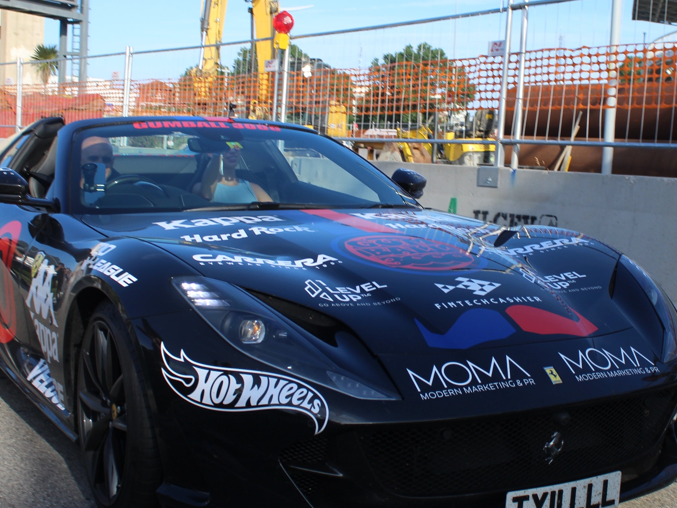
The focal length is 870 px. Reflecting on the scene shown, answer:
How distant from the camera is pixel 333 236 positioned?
3062 millimetres

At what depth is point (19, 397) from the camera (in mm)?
4176

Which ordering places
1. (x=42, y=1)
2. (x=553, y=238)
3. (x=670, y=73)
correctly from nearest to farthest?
(x=553, y=238) → (x=670, y=73) → (x=42, y=1)

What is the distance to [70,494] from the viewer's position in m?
3.03

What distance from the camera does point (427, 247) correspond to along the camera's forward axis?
9.83ft

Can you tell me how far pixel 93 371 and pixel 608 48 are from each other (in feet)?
15.4

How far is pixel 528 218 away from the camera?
605 cm

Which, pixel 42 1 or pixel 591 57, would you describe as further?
pixel 42 1

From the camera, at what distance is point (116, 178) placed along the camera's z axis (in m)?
3.61

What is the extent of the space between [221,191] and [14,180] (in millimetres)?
771

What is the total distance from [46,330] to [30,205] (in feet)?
1.68

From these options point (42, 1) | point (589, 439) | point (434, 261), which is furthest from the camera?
point (42, 1)

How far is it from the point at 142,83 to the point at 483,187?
7783 millimetres

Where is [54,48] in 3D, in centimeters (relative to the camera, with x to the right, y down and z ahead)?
(-1786, -1299, 5622)

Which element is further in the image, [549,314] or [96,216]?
[96,216]

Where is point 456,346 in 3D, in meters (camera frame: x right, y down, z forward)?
(0.32, 0.25, 2.37)

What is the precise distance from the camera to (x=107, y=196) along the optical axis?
350 cm

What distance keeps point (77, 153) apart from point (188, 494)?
5.83 feet

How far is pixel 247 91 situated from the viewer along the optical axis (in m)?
10.7

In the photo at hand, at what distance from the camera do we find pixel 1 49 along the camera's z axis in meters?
67.2

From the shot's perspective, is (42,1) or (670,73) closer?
(670,73)

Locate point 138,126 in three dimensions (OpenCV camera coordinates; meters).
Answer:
(-0.88, -0.56, 3.89)

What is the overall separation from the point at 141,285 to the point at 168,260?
0.11 metres
